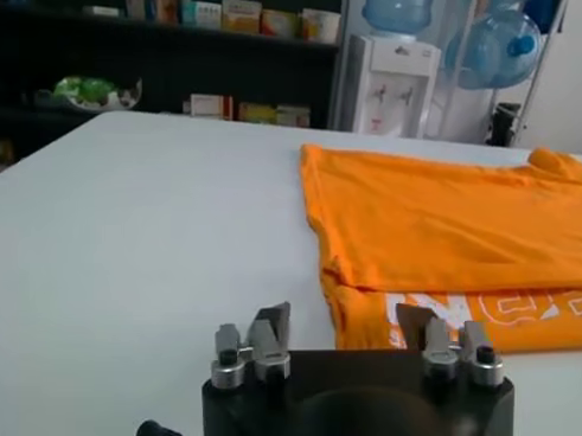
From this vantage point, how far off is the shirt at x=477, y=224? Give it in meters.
0.355
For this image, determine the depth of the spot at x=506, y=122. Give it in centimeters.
172.3
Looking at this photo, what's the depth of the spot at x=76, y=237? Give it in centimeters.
30.3
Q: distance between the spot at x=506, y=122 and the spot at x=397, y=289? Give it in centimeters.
179.6
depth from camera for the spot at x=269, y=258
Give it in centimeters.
29.5
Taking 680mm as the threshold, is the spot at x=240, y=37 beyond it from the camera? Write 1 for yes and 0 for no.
1
